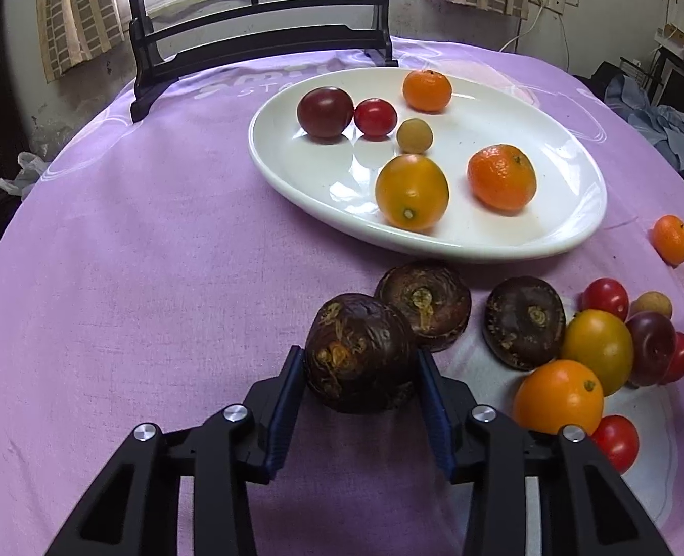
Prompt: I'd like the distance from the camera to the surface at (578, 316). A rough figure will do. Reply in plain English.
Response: Looks like 11 cm.

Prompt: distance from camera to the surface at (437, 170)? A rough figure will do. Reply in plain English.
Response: The surface at (437, 170) sits about 14 cm away.

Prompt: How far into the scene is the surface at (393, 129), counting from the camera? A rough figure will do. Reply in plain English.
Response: Roughly 21 cm.

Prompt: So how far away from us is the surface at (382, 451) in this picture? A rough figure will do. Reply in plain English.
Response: Close to 10 cm.

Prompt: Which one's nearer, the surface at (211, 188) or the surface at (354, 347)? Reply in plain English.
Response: The surface at (354, 347) is nearer the lens.

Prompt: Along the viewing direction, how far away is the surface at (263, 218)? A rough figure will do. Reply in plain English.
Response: Around 17 cm.

